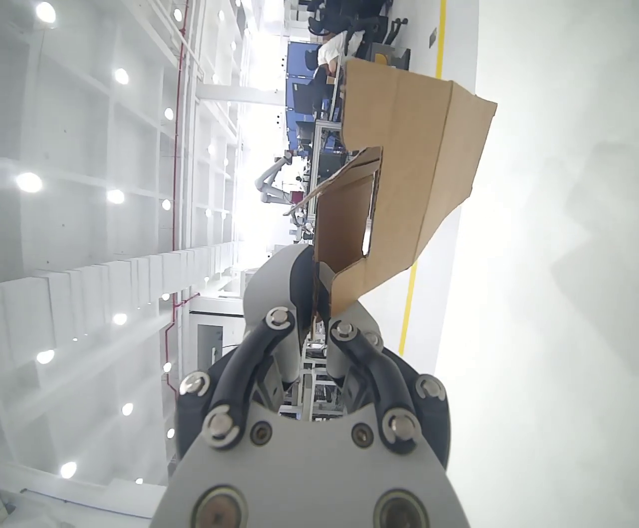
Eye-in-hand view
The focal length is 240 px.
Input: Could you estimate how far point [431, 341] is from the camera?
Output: 167 centimeters.
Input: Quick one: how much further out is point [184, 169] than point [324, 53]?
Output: About 817 centimeters further away.
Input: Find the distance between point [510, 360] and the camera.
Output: 30 centimeters.
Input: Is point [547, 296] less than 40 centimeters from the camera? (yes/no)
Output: yes
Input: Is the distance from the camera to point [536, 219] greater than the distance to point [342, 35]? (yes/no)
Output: no
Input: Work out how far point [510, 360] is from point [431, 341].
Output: ~154 centimeters
